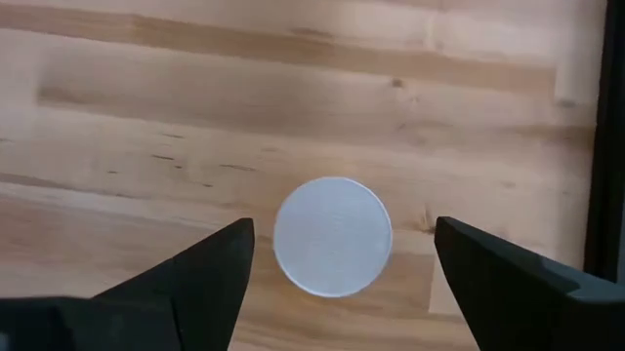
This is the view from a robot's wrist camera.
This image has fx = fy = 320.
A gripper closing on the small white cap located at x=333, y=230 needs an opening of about 4.3 cm.
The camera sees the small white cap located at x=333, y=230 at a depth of 11.7 cm.
